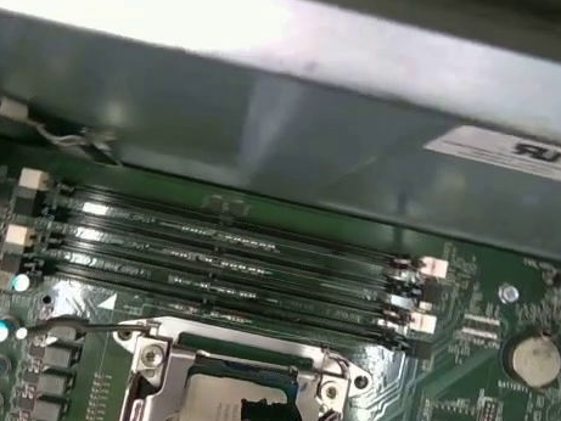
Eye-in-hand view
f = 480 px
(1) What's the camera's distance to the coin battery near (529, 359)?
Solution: 19.5 centimetres.
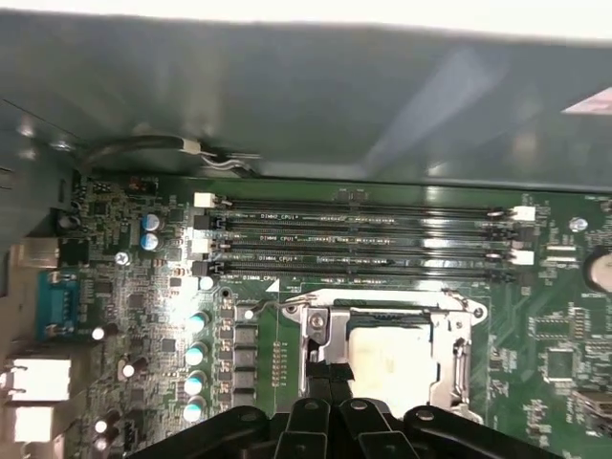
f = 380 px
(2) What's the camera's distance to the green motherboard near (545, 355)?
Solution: 19.5 centimetres.
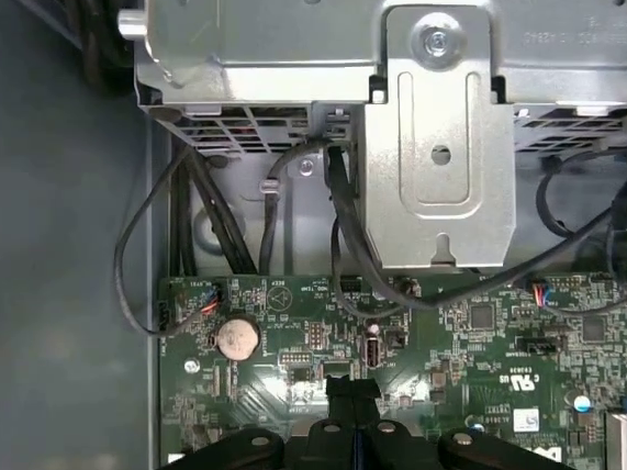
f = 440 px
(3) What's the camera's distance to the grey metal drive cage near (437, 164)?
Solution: 13.9 centimetres.
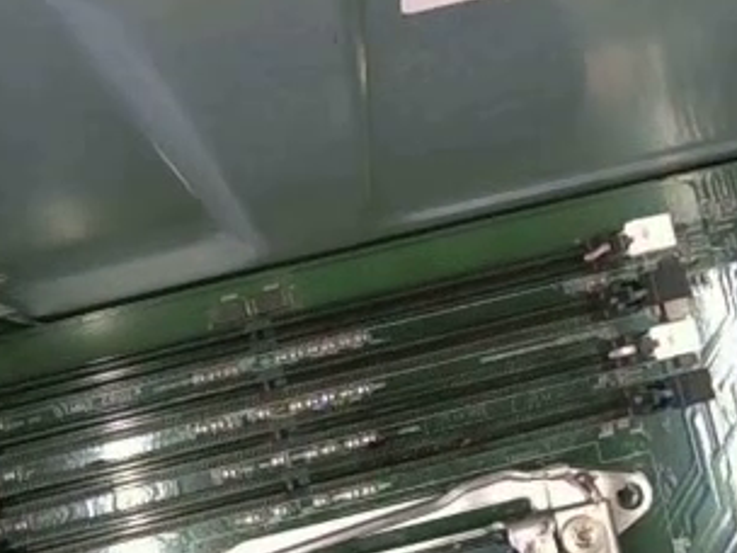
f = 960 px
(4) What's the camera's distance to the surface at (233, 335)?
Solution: 20.1 centimetres.
